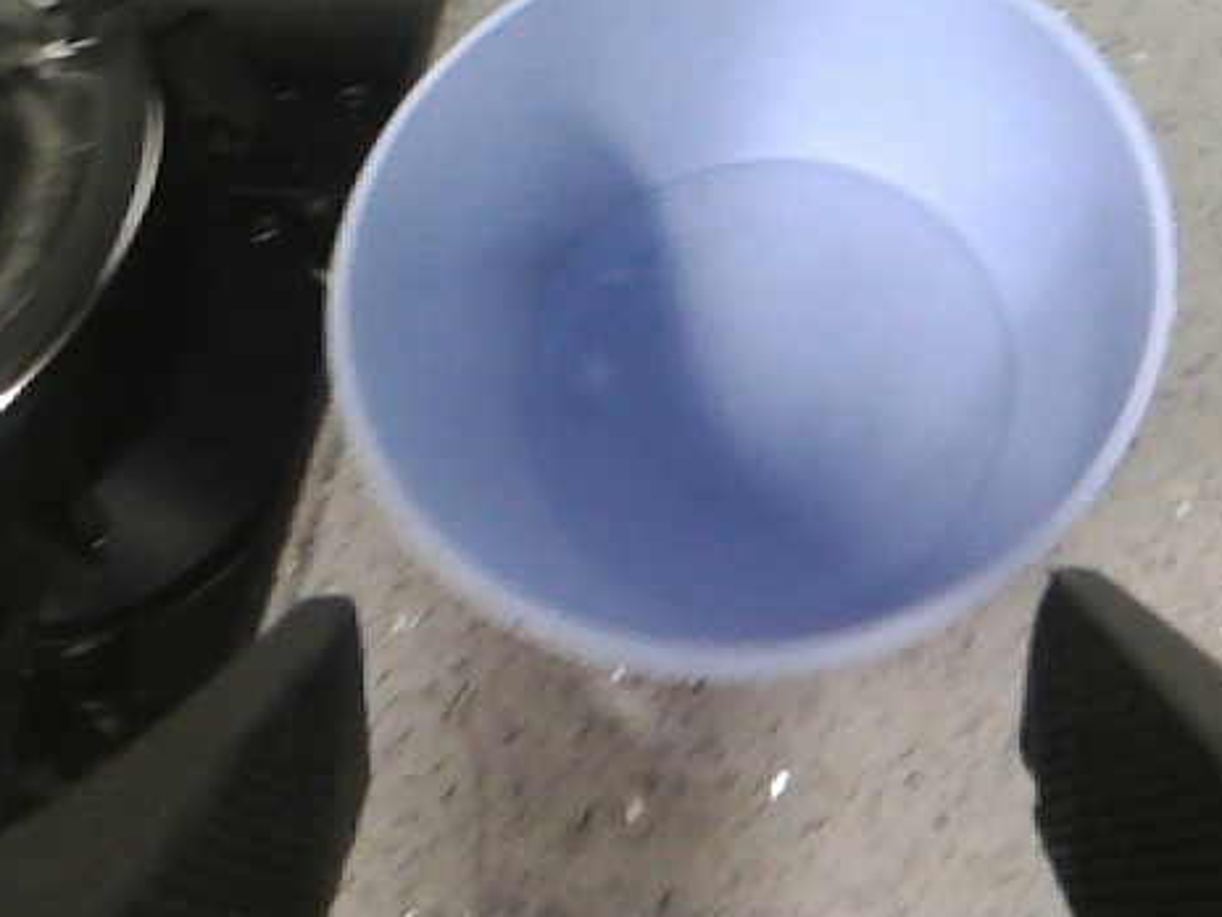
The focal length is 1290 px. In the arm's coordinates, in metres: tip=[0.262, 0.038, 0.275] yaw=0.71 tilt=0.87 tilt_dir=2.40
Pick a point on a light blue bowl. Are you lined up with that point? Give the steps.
Light blue bowl: pixel (754, 288)
Spot straight below the gripper: (829, 857)
Error right in the image ≈ -0.006 m
Error up in the image ≈ 0.117 m
Image right, in the arm's axes = (cos(yaw), sin(yaw)) = (cos(0.71), sin(0.71)) = (0.758, 0.652)
Image up, in the arm's axes = (-sin(yaw), cos(yaw)) = (-0.652, 0.758)
Move = error right * image right + error up * image up = -0.006 * (0.758, 0.652) + 0.117 * (-0.652, 0.758) = (-0.081, 0.085) m
Target = tip + move = (0.262, 0.038) + (-0.081, 0.085) = (0.181, 0.123) m
Length of the move = sqrt((-0.081)^2 + 0.085^2) = 0.117 m
Lined up (within 0.02 m)? 0.117 >= 0.02, so no
